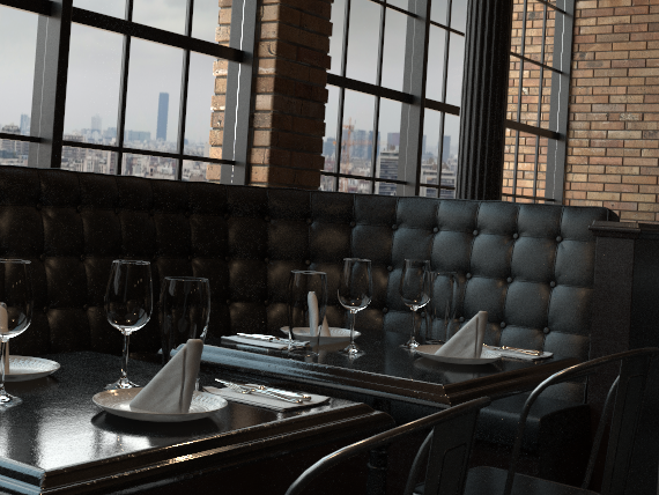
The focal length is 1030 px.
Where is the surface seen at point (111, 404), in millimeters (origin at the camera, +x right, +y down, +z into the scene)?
(-380, 272, 1809)

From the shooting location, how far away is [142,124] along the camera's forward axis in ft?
15.1

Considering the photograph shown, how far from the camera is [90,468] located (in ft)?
4.67

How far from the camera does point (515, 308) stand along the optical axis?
3919 mm

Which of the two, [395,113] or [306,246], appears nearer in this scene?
[306,246]

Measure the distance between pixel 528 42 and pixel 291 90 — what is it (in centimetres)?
341

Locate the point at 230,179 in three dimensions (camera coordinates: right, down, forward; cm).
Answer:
(-50, -34, 514)

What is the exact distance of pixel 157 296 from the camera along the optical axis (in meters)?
3.88

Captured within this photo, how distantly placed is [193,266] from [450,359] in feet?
5.46

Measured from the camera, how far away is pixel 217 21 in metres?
4.97

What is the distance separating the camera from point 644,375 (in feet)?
7.92

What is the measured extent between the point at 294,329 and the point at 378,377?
1.05ft

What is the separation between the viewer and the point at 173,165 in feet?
15.7

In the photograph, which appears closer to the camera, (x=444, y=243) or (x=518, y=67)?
(x=444, y=243)

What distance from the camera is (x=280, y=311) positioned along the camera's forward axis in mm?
4190

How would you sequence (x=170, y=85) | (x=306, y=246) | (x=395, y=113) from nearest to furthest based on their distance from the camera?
(x=306, y=246)
(x=170, y=85)
(x=395, y=113)

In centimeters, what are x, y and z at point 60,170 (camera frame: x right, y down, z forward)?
(-94, -27, 357)

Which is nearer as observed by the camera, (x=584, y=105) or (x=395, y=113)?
(x=395, y=113)

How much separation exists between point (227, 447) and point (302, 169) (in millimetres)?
3744

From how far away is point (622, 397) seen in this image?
92.1 inches

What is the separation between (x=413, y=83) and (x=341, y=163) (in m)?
0.93

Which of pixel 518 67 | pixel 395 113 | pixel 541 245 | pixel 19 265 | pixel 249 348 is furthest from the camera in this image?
pixel 518 67

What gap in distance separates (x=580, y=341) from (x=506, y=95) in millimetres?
4052
